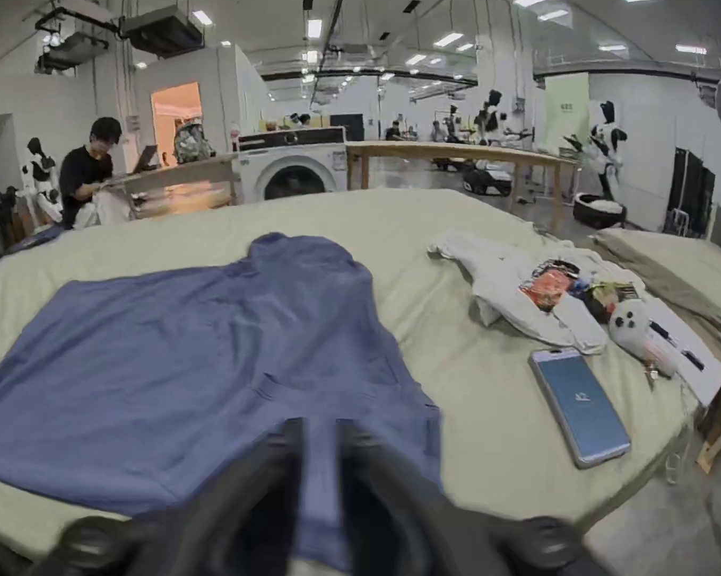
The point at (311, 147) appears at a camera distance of 1485 mm.
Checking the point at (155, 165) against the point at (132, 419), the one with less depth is the point at (132, 419).
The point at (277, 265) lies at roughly 490 mm from the camera.
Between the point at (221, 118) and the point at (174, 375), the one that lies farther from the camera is the point at (221, 118).
